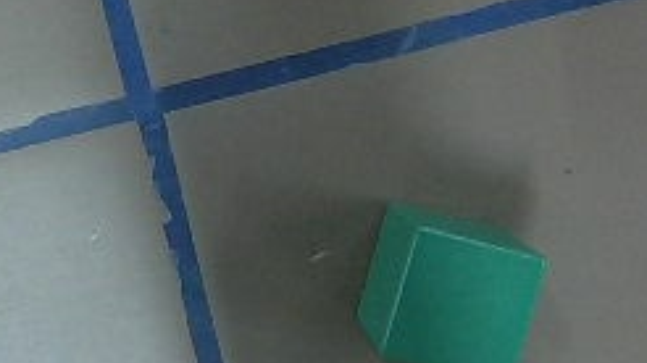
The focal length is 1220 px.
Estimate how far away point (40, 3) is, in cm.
45.7
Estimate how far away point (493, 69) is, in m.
0.469
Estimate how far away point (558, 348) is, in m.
0.487
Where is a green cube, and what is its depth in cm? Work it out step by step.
Location: (448, 303)
Endpoints: (368, 273), (531, 319)
Span in the image = sqrt((531 - 368)**2 + (319 - 273)**2) = 169 px
Physical span ~ 6.1 cm
Distance from the camera = focal length * physical span / span in the image = 1220 * 6.1 / 169 = 44.0 cm
